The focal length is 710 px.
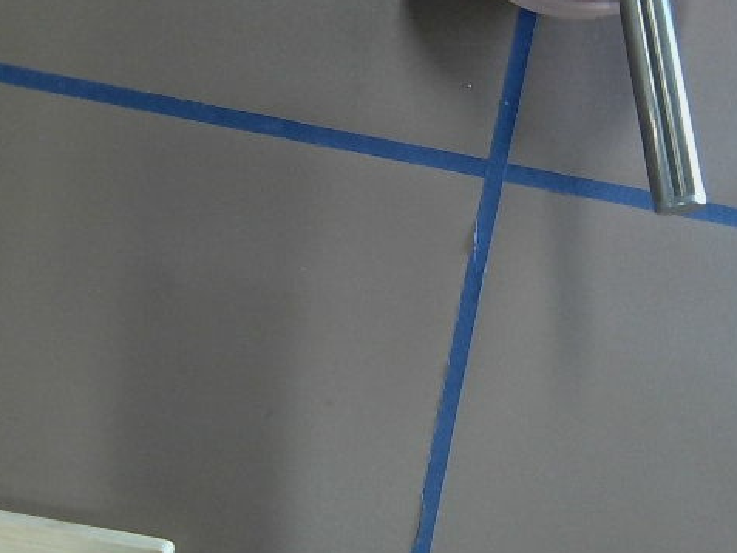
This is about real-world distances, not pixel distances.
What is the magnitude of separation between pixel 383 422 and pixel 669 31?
229mm

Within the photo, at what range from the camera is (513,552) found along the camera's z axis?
37.9cm

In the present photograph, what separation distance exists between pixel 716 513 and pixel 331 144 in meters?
0.285

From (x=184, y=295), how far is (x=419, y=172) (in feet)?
0.460

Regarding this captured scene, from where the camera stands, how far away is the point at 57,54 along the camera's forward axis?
1.243 ft

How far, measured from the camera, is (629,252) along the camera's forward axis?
1.240ft

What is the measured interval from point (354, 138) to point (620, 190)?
144 mm

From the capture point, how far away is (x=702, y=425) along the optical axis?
37.9 centimetres

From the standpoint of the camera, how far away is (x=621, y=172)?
14.87 inches

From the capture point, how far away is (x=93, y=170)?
37.9cm

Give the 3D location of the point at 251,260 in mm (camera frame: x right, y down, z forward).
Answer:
(-62, -9, 379)

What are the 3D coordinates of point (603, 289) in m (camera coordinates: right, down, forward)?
(0.125, 0.007, 0.378)

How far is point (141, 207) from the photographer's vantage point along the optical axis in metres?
0.379

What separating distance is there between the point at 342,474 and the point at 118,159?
20.4cm

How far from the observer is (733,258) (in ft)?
1.240

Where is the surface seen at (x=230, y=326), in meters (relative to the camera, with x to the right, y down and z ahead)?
(-0.073, 0.027, 0.379)

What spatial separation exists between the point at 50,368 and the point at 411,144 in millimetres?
224

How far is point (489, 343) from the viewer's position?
37.8 cm
